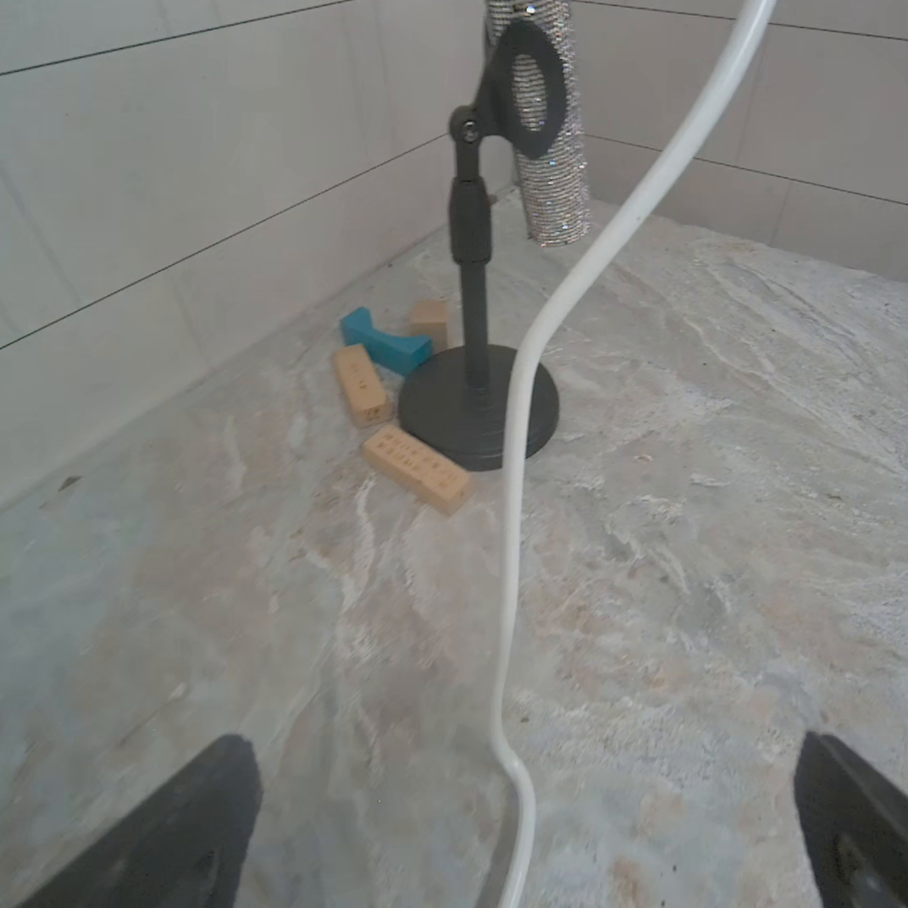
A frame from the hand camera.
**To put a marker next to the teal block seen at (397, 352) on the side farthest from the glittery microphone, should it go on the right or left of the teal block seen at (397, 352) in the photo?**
left

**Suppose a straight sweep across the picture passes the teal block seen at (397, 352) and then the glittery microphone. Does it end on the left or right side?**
right

